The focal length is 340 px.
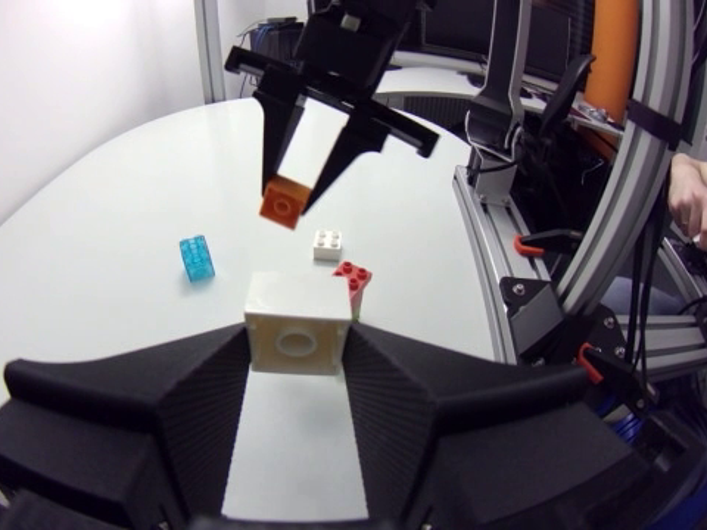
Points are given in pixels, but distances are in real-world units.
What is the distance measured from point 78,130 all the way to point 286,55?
92.9cm

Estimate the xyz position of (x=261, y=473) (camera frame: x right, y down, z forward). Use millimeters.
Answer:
(-63, 163, 216)

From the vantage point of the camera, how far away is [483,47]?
1.426 meters

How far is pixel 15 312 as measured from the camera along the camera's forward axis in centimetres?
26.8

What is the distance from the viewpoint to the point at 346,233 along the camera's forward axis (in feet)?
1.450

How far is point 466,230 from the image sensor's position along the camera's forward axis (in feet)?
1.530

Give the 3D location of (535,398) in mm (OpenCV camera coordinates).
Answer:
(29, 21, 44)

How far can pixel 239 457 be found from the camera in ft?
0.732

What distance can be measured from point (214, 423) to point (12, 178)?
80.6cm

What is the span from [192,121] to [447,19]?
1.421 m

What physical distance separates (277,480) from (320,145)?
1.985 feet

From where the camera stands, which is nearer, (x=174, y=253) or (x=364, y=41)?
(x=364, y=41)

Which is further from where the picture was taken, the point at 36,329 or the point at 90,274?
the point at 90,274

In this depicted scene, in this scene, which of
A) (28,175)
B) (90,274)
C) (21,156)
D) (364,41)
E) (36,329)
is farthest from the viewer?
(28,175)

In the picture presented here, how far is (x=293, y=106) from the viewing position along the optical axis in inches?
7.91

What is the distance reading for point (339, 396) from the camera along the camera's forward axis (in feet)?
0.902

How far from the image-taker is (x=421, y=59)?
1.707 m

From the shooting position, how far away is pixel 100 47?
56.8 centimetres

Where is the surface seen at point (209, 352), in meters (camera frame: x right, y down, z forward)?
(-0.031, 0.020, 0.067)

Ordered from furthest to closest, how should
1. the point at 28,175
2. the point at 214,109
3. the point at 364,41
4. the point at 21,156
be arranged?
the point at 214,109 > the point at 28,175 > the point at 21,156 > the point at 364,41

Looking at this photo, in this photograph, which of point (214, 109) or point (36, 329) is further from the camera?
point (214, 109)

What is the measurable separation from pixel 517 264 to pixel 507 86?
24.6 centimetres

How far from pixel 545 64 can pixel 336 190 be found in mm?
1780
